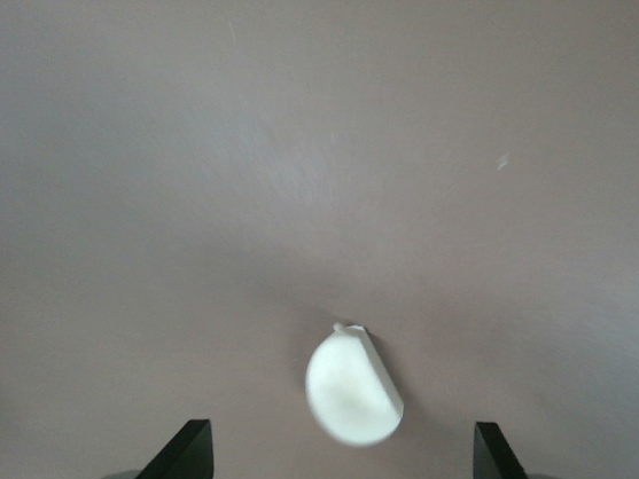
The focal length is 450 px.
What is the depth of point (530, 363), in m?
0.254
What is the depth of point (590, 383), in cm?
25.2
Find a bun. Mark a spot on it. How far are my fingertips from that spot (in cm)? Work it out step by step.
Where the fingertips would meet: pixel (342, 447), depth: about 16.4 cm
Bun: pixel (353, 391), depth: about 24.8 cm
Forward = object depth - fingertip depth = 24.8 - 16.4 = 8.4 cm
Right of the fingertips: about 0.1 cm
Down from the fingertips: about 0.0 cm
Total distance = sqrt(forward^2 + right^2 + down^2) = sqrt(8.4^2 + 0.1^2 + 0.0^2) = 8.4 cm
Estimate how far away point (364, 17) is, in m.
0.247
